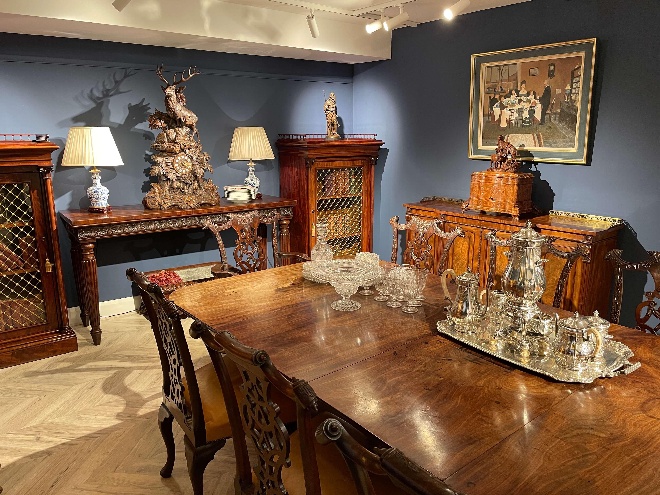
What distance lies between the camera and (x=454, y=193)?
455cm

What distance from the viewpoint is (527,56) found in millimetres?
3797

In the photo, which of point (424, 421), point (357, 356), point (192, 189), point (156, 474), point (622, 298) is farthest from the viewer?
point (192, 189)

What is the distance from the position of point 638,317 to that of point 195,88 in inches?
149

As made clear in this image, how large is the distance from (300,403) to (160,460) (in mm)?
1696

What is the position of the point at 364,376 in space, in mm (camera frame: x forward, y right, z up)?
(1563, 110, -412)

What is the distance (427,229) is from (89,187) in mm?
2726

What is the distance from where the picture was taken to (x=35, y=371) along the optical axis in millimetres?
3287

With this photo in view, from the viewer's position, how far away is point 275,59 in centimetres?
477

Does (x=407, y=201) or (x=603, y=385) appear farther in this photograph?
(x=407, y=201)

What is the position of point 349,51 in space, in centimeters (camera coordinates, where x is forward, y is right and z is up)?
(462, 19, 185)

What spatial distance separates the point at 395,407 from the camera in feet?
4.55

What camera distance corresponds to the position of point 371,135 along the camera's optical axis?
525 cm

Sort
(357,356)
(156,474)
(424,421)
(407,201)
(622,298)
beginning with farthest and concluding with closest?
1. (407,201)
2. (622,298)
3. (156,474)
4. (357,356)
5. (424,421)

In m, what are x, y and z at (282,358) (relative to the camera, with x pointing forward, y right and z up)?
(1.69, -0.17, -0.38)

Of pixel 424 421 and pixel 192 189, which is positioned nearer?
pixel 424 421

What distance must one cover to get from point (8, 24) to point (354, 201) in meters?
3.12

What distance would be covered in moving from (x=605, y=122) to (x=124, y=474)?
3.70 metres

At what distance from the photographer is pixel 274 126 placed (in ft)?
16.0

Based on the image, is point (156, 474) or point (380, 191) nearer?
point (156, 474)

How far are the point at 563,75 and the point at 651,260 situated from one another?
6.51 ft

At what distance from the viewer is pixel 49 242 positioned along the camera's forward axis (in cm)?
342

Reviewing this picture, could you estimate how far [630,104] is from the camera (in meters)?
3.33
